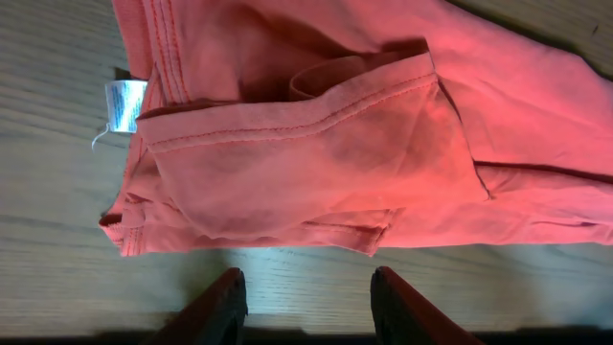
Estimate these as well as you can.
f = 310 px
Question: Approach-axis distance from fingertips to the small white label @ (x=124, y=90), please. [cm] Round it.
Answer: 11 cm forward.

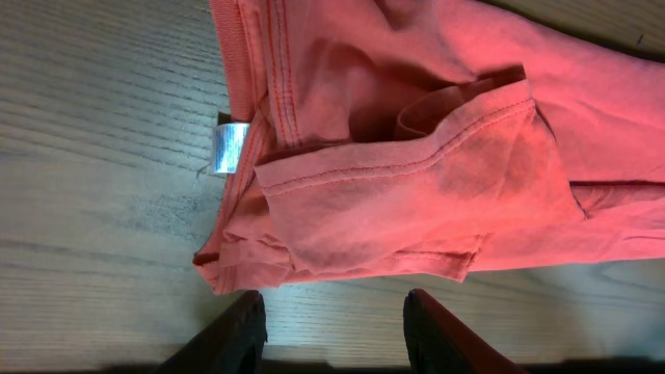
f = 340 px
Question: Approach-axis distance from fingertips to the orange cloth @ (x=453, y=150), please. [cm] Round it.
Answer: 10 cm forward.

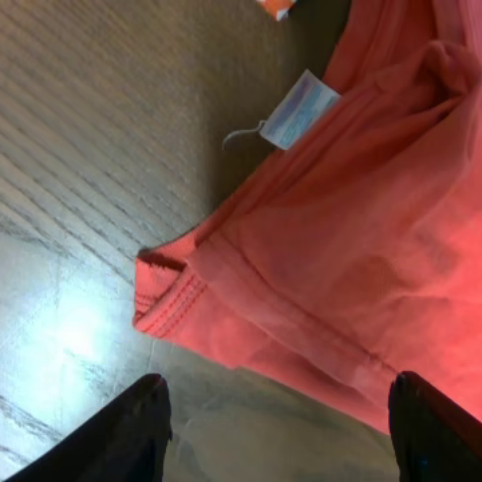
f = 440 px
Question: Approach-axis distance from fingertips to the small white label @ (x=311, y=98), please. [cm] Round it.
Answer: 12 cm forward.

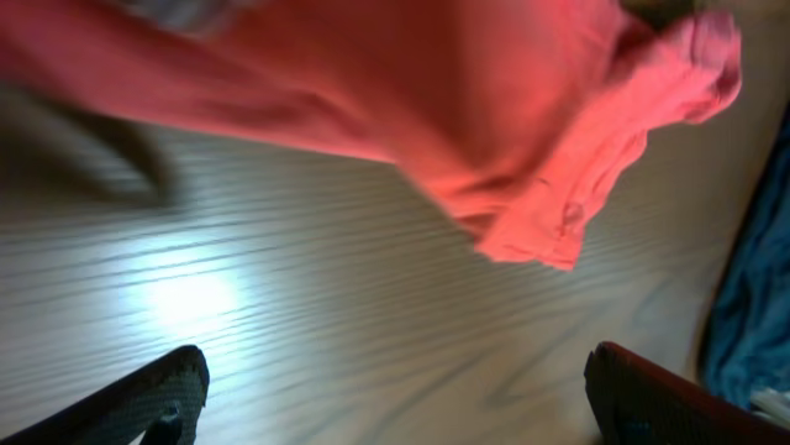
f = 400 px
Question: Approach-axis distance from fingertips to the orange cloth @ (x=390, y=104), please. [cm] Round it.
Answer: 6 cm forward.

